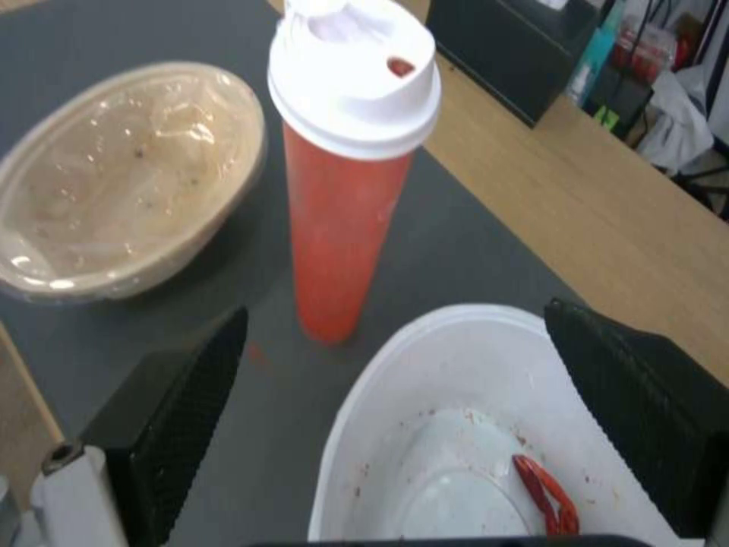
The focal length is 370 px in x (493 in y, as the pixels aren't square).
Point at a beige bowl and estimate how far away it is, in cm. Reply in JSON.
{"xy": [113, 182], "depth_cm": 31.7}
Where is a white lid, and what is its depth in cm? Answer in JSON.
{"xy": [357, 87], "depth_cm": 16.4}
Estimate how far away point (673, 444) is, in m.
0.076
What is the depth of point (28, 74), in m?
0.395
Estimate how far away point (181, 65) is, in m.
0.338
